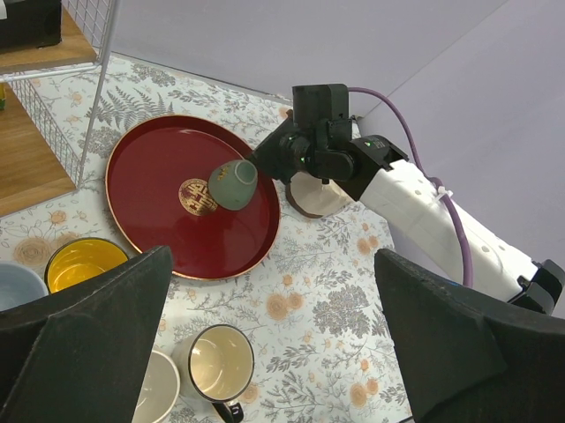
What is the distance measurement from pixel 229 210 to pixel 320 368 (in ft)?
1.044

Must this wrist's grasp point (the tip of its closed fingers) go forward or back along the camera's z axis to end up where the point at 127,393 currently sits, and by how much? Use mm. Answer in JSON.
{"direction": "back", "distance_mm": 42}

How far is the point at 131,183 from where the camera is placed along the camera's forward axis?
0.537 metres

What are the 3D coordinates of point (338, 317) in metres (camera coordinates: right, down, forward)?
(0.120, 0.197, 0.662)

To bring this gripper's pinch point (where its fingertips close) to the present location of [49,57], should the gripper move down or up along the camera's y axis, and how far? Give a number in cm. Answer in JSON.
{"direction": "up", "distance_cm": 14.6}

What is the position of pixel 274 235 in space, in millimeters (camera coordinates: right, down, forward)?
(-3, 38, 624)

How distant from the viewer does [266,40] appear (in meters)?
0.686

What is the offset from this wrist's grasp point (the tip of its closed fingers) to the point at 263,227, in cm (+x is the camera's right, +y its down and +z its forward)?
(-2.1, 0.6, 49.2)

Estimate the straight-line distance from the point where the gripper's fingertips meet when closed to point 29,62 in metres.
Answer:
0.263

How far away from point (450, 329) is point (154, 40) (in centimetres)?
70.3

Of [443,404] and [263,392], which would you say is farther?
[263,392]

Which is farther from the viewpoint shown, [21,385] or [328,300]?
[328,300]

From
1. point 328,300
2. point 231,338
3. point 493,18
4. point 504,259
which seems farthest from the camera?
point 493,18

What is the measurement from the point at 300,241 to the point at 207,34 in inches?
17.00

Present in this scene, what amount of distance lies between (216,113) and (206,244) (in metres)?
0.286

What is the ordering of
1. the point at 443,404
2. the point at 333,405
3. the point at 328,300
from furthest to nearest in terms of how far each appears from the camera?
the point at 328,300
the point at 333,405
the point at 443,404

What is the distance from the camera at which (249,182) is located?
0.593 metres

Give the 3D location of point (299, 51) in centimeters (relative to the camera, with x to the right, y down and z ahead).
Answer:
(5.1, -34.6, 73.1)

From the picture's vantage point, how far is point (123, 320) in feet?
0.340

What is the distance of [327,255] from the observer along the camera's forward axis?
710 mm

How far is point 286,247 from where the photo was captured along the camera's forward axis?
0.660 m

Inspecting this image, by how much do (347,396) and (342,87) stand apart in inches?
20.05

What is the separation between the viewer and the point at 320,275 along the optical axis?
679 mm

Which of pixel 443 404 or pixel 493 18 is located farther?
pixel 493 18

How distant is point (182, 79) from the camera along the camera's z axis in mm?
683

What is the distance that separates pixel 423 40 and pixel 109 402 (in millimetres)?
883

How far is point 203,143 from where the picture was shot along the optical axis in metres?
0.646
